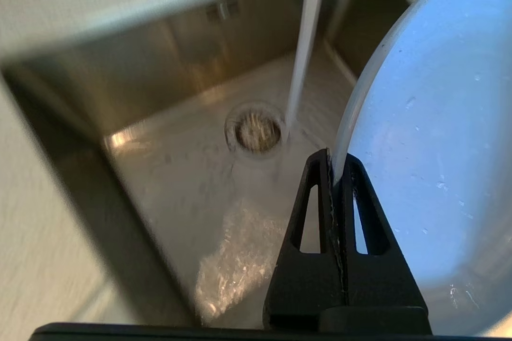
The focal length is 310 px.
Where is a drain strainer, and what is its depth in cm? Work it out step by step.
Location: (253, 123)
Edge pixels: (225, 128), (282, 128)
Apparent size = 282 - 225 = 57 px
Actual size ≈ 10.5 cm
Distance = focal length · actual size / apparent size = 310 · 10.5 / 57 = 57.1 cm
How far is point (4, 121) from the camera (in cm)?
28.7
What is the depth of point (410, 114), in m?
0.15
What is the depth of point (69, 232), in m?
0.26
